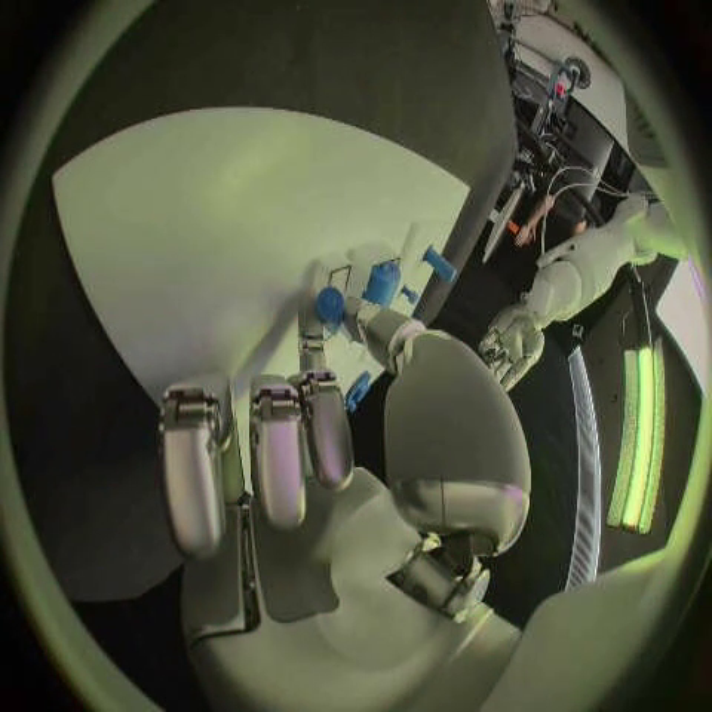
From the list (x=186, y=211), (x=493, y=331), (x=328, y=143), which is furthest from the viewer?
(x=493, y=331)

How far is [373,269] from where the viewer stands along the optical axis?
0.445 ft

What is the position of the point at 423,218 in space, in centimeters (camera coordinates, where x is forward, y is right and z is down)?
(18.5, 7.6, -11.4)

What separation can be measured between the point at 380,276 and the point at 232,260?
3.78 inches

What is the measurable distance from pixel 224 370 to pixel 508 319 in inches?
18.09

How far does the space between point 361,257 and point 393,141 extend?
0.068m

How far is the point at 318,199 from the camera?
9.2 centimetres

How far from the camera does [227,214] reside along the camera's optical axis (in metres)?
0.064

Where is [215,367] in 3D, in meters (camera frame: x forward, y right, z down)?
(0.101, -0.079, 0.006)

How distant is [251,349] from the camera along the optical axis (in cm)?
11.7

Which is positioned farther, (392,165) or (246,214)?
(392,165)

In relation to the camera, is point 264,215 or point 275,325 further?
point 275,325

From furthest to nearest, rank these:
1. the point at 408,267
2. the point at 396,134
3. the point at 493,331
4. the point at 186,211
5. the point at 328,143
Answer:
the point at 493,331 > the point at 408,267 > the point at 396,134 > the point at 328,143 > the point at 186,211

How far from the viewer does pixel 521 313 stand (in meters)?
0.313

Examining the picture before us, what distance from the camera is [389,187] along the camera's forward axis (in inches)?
4.85

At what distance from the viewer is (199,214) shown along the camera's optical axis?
0.182 feet

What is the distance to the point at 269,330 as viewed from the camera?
0.396 feet

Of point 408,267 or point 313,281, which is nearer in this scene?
point 313,281

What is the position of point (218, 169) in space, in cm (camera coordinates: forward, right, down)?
(5.2, -4.9, -5.4)

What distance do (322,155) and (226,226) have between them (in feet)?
0.172

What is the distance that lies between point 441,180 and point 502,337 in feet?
0.948

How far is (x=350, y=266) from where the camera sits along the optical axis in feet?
0.410

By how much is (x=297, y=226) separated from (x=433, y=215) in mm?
176
